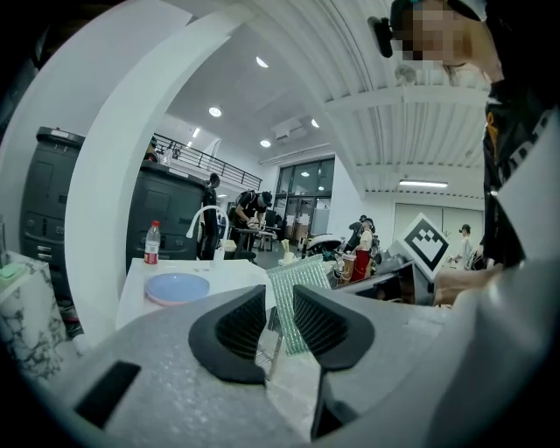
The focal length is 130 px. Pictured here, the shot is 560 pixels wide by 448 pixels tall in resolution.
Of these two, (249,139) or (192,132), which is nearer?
(192,132)

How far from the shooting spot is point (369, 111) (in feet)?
4.488

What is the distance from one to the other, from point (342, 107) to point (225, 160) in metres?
6.306

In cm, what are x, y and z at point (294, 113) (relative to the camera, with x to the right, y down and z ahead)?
(52.4, -388.8, 395.4)

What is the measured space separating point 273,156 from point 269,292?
788.5cm

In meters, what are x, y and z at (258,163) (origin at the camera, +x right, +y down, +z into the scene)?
(-1.349, -3.683, 7.907)

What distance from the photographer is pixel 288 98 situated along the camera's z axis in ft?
10.724

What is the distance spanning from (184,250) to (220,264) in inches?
14.98

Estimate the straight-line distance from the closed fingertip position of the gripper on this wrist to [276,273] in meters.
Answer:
0.082

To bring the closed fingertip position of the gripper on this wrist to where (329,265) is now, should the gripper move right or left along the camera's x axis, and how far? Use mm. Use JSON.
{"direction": "right", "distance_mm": 402}

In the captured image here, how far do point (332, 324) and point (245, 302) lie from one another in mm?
56

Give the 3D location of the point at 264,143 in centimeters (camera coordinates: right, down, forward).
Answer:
(-77.6, -400.5, 615.3)

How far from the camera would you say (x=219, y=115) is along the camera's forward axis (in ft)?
14.031

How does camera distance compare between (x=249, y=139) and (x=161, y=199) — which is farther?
(x=249, y=139)

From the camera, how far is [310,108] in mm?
1485

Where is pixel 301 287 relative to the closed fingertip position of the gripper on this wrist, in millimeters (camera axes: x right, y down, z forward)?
(9, 0, -11)

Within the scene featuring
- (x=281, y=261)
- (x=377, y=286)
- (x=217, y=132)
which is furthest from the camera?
(x=217, y=132)

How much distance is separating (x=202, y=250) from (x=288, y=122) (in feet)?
18.167

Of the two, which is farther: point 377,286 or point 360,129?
point 360,129

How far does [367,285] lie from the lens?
12.5 centimetres

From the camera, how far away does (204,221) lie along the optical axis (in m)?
1.200

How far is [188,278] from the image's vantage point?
1.679 ft

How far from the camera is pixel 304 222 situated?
6.373m

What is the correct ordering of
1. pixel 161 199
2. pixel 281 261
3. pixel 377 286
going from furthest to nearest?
pixel 281 261 > pixel 161 199 > pixel 377 286

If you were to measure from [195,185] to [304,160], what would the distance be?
6705mm

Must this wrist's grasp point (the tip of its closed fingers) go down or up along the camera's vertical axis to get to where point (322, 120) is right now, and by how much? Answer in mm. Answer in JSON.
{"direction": "up", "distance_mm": 1561}

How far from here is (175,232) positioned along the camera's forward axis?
76.4 cm
